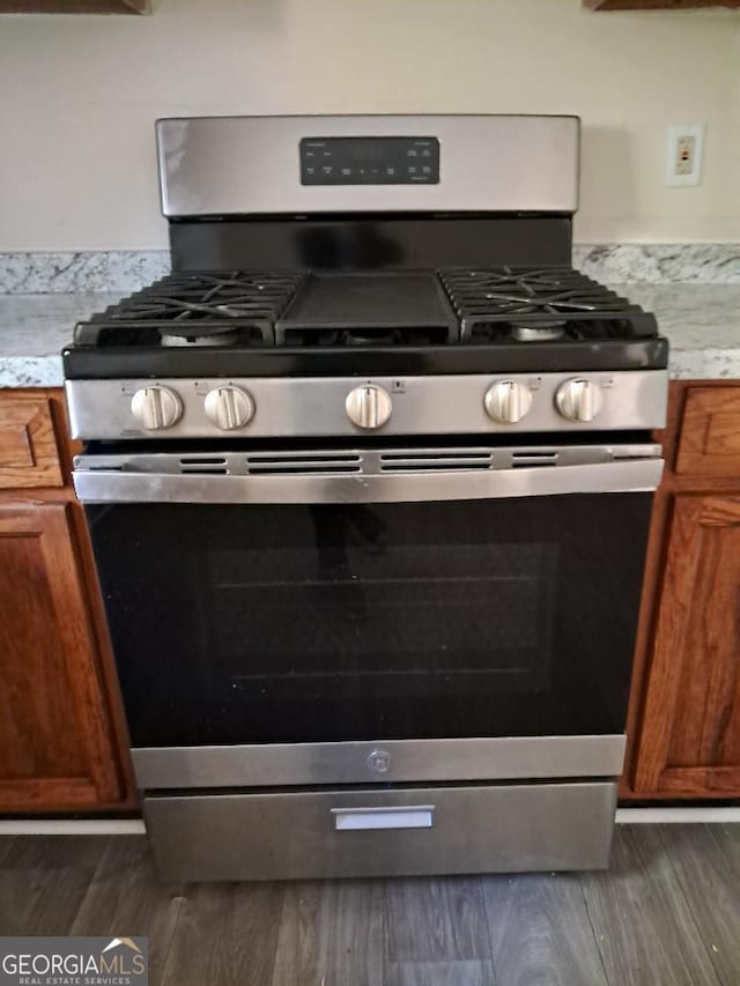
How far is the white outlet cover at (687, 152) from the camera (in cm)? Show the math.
Endpoints: (686, 126), (683, 186)
Actual span ≈ 11.0 cm
Span in pixels = √((686 - 683)² + (186 - 126)²) = 60 px
Focal length ≈ 800 px
Depth = focal length × actual span / span in pixels = 800 × 11.0 / 60 = 146.7 cm
